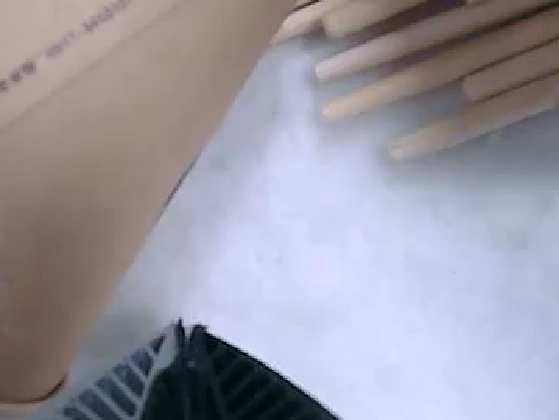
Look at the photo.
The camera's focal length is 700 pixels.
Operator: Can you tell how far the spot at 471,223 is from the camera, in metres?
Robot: 0.135 metres.
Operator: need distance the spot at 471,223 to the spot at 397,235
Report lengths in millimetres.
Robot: 14 millimetres.
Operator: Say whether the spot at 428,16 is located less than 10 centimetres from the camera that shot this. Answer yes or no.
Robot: No.
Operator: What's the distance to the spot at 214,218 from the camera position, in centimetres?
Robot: 14.7 centimetres.
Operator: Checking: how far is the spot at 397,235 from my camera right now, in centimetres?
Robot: 14.0 centimetres.
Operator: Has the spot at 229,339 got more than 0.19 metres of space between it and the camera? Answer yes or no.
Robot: No.
